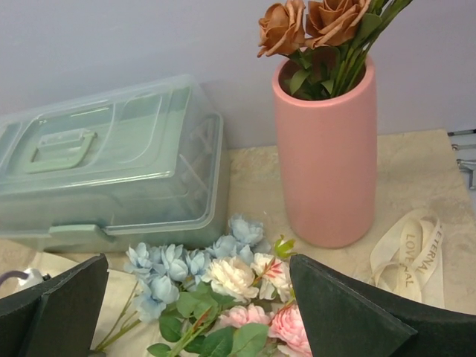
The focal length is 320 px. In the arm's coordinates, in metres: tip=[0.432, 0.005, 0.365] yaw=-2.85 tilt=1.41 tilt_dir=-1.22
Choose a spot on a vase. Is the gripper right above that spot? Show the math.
Vase: at (326, 149)
Spot straight below the gripper: (262, 337)
Offset right in the picture: about 0.088 m
Offset up in the picture: about 0.154 m
Picture right, in the arm's axes = (cos(yaw), sin(yaw)) = (cos(-2.85), sin(-2.85)) = (-0.958, -0.287)
Picture up, in the arm's axes = (-sin(yaw), cos(yaw)) = (0.287, -0.958)
Move = offset right * picture right + offset up * picture up = 0.088 * (-0.958, -0.287) + 0.154 * (0.287, -0.958) = (-0.040, -0.173) m
Target = tip + move = (0.432, 0.005) + (-0.040, -0.173) = (0.392, -0.168) m
Distance to move = sqrt((-0.040)^2 + (-0.173)^2) = 0.178 m
Lined up (within 0.02 m)? 0.178 >= 0.02, so no
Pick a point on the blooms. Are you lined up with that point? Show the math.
Blooms: at (180, 264)
Spot straight below the gripper: (262, 337)
Offset right in the picture: about -0.130 m
Offset up in the picture: about 0.138 m
Picture right, in the arm's axes = (cos(yaw), sin(yaw)) = (cos(-2.85), sin(-2.85)) = (-0.958, -0.287)
Picture up, in the arm's axes = (-sin(yaw), cos(yaw)) = (0.287, -0.958)
Move = offset right * picture right + offset up * picture up = -0.130 * (-0.958, -0.287) + 0.138 * (0.287, -0.958) = (0.164, -0.095) m
Target = tip + move = (0.432, 0.005) + (0.164, -0.095) = (0.596, -0.090) m
Distance to move = sqrt(0.164^2 + (-0.095)^2) = 0.190 m
Lined up (within 0.02 m)? 0.190 >= 0.02, so no
